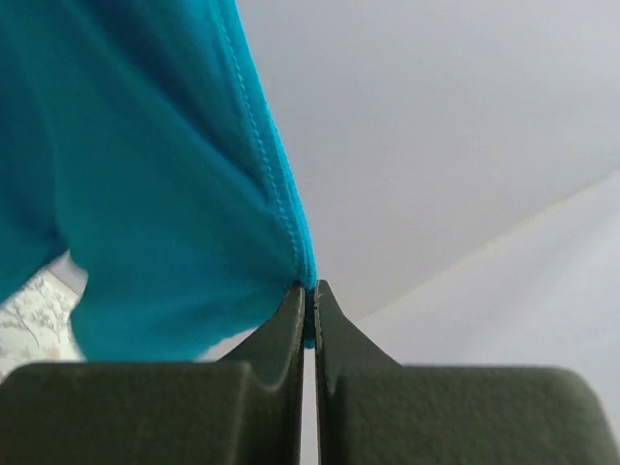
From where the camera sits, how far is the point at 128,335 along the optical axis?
185 mm

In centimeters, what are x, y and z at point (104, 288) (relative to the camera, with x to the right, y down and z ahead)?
(-8.7, 2.4, 18.1)

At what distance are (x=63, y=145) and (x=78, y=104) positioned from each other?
0.018m

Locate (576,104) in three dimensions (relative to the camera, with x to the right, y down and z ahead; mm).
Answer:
(350, -168, 550)

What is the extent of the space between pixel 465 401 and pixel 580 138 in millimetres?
656

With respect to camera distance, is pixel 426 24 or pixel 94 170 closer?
pixel 94 170

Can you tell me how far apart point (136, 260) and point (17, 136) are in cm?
6.7

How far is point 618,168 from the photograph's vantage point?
1.884ft

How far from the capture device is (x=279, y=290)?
15.0 cm

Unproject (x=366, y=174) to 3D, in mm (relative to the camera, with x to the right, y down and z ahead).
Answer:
(82, -84, 616)

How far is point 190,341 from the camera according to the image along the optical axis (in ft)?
0.573

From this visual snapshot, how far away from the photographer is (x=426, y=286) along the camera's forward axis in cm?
66.7

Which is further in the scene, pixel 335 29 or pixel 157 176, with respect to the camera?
pixel 335 29

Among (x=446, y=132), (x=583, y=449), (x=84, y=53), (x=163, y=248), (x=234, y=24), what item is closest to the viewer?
(x=583, y=449)

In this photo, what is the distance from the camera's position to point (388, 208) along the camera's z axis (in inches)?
24.99

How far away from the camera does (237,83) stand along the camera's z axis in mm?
124

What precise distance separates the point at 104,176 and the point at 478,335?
484mm

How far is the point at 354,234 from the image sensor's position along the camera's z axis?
25.89 inches

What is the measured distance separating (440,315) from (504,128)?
0.890 feet

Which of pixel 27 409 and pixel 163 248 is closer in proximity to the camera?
pixel 27 409

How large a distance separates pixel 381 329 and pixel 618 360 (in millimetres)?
330

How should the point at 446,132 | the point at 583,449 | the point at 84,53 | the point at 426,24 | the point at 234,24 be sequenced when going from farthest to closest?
the point at 446,132 → the point at 426,24 → the point at 84,53 → the point at 234,24 → the point at 583,449

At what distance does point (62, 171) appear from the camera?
6.40 inches
